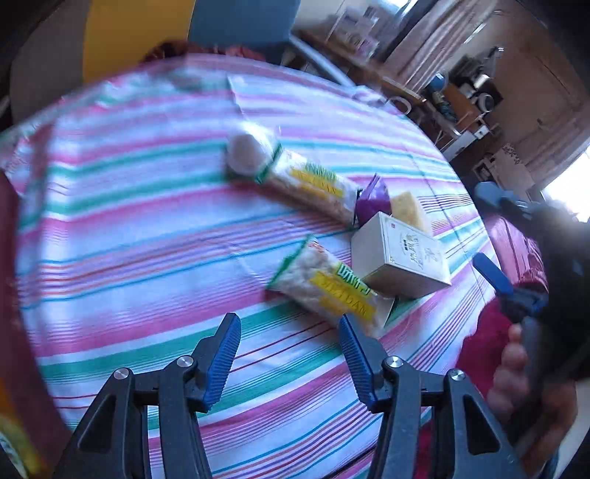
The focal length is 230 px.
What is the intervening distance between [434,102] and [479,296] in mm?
1552

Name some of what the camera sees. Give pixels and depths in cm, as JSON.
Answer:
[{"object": "snack packet", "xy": [326, 286], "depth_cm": 16.4}, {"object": "striped counter", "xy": [148, 236], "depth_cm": 15.1}]

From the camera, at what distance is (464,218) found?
390mm

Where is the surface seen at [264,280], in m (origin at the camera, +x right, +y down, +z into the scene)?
(-0.020, 0.018, 0.173)

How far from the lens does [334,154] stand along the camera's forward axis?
0.277 meters

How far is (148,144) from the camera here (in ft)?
0.588

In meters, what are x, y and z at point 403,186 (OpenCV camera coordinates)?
(0.181, -0.112, 0.316)

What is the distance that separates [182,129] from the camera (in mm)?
202

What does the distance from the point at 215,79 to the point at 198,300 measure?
1.015ft

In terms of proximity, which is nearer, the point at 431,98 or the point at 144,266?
the point at 144,266

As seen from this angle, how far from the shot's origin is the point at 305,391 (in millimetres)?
147

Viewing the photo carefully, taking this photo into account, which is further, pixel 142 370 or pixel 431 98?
pixel 431 98

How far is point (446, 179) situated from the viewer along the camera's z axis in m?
0.431

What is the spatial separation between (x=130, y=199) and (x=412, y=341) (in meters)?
0.301

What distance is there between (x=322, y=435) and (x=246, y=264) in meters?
0.150

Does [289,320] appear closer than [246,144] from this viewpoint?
Yes

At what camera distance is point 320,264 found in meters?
0.169

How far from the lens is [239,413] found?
0.407 ft
